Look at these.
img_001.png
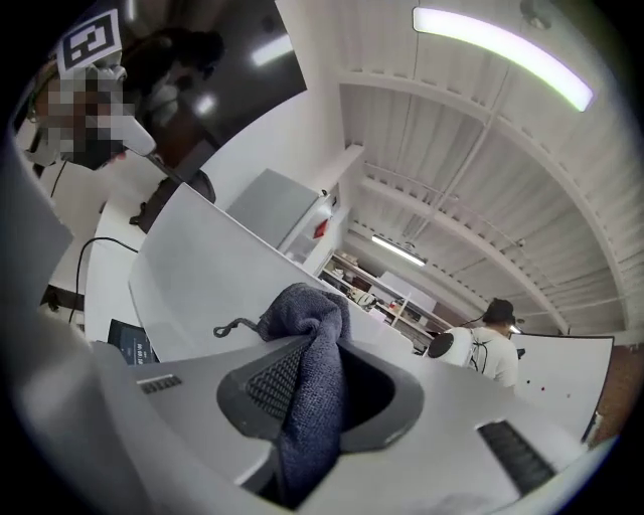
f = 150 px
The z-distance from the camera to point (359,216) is 3.45 m.
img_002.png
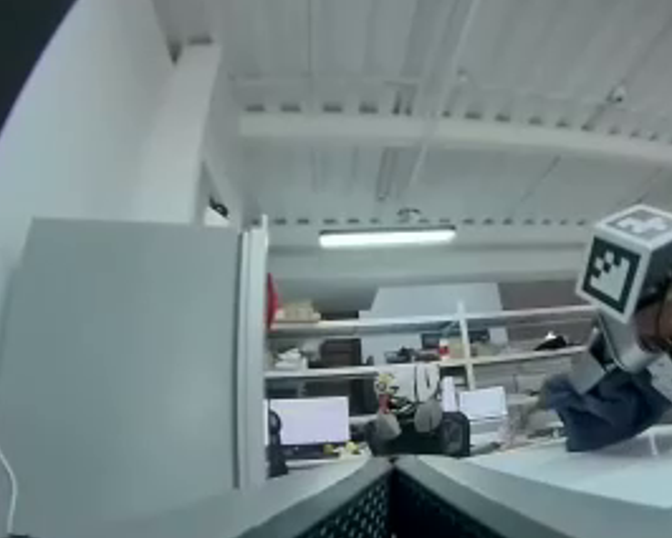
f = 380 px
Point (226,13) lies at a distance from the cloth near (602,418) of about 2.22 m.
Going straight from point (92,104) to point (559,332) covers 4.40 m.
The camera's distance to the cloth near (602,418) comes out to 0.30 m.
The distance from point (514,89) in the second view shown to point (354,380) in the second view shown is 2.84 m.
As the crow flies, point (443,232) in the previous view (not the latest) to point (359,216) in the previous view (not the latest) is 1.82 m.
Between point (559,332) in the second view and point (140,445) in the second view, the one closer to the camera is point (140,445) in the second view.
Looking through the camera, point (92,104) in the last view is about 1.11 m away.
